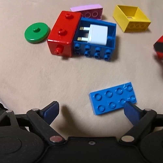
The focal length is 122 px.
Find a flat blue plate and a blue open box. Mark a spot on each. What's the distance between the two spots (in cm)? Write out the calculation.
Flat blue plate: pixel (112, 97), depth ≈ 17.2 cm
Blue open box: pixel (92, 49), depth ≈ 18.2 cm
Offset across the image ≈ 7.6 cm
Depth offset = 18.2 - 17.2 = 1.0 cm
Straight-line distance = sqrt(offset across the image^2 + depth offset^2) = sqrt(7.6^2 + 1.0^2) = 7.7 cm
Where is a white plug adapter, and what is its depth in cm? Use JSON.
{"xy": [98, 34], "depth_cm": 17.7}
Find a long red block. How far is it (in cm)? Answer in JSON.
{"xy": [63, 33], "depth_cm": 16.4}
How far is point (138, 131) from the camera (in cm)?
6.6
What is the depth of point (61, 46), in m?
0.171
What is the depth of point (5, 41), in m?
0.195
